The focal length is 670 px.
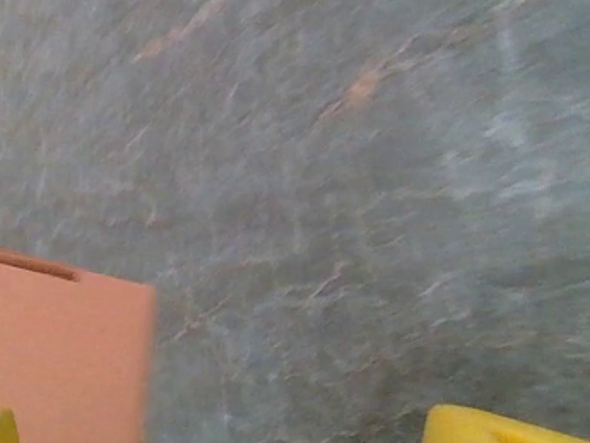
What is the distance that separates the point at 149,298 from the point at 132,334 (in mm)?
13

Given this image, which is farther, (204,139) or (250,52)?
(204,139)

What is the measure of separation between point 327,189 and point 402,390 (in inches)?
3.34

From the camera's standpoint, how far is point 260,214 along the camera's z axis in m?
0.311

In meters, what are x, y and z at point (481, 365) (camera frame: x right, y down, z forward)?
(0.061, 0.047, 0.231)

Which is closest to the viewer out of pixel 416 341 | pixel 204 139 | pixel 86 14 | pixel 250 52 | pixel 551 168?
pixel 551 168

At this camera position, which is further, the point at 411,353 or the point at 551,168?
the point at 411,353

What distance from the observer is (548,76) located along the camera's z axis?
0.219 metres

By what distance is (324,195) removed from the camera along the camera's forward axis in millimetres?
284

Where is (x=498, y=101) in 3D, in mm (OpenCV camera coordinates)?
(67, -40, 231)

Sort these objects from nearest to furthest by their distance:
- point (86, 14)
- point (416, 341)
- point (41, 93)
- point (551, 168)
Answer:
point (551, 168), point (416, 341), point (86, 14), point (41, 93)

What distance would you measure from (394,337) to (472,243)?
47 mm

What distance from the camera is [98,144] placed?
1.398ft

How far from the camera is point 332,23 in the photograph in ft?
0.938

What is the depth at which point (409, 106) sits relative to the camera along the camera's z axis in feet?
0.839

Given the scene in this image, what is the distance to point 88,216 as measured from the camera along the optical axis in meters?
0.429

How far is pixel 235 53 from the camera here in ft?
1.088

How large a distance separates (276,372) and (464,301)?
0.098 m

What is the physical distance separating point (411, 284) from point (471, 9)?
0.100 metres

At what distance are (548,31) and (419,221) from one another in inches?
3.01

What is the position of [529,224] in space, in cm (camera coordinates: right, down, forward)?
(7.4, 0.1, 22.2)

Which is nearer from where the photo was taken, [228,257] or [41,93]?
[228,257]

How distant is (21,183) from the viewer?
1.689ft
